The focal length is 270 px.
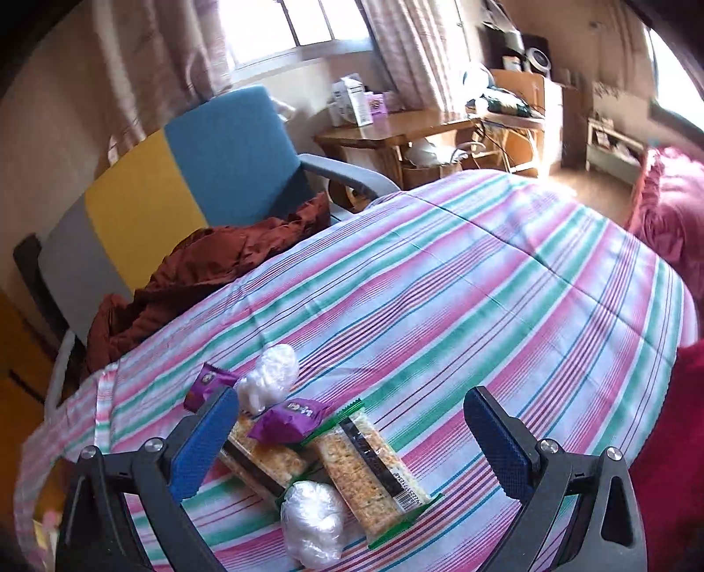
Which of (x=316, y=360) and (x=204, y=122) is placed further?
(x=204, y=122)

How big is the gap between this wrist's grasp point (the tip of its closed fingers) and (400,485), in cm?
9.3

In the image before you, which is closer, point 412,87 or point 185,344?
point 185,344

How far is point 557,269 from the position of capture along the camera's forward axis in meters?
0.265

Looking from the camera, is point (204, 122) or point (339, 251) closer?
point (339, 251)

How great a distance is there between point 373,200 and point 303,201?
421 millimetres

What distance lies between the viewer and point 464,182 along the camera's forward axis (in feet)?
1.501

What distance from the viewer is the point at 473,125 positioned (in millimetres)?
833

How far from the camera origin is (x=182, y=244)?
0.515 m

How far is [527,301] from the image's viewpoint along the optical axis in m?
0.250

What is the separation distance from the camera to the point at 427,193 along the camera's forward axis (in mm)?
451

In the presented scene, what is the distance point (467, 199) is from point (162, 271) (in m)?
0.613

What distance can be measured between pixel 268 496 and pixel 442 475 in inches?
5.38

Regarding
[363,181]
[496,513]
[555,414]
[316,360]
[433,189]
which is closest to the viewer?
[496,513]

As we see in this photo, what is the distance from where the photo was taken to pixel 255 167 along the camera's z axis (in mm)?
774

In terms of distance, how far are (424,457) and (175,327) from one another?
0.402 m

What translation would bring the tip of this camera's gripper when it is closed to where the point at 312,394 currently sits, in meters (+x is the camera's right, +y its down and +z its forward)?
(-0.037, 0.045, 0.119)

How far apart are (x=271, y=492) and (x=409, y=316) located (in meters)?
0.214

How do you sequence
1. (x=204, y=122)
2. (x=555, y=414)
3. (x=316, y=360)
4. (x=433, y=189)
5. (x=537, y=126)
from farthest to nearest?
(x=537, y=126), (x=204, y=122), (x=433, y=189), (x=316, y=360), (x=555, y=414)

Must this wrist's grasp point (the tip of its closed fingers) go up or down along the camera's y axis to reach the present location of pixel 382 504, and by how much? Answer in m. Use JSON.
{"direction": "down", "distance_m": 0.095}

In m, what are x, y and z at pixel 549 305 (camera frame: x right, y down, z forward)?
(0.217, -0.003, 0.238)

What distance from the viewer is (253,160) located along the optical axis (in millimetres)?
762

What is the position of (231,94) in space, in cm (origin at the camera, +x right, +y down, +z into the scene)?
(-41.2, -73.8, 64.7)

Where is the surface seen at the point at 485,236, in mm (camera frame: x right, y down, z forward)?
(189, -102, 336)

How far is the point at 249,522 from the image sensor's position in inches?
6.58

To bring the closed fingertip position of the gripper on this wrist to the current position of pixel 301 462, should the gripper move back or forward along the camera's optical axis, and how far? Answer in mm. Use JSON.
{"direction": "forward", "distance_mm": 61}

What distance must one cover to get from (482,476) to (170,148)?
3.474 ft
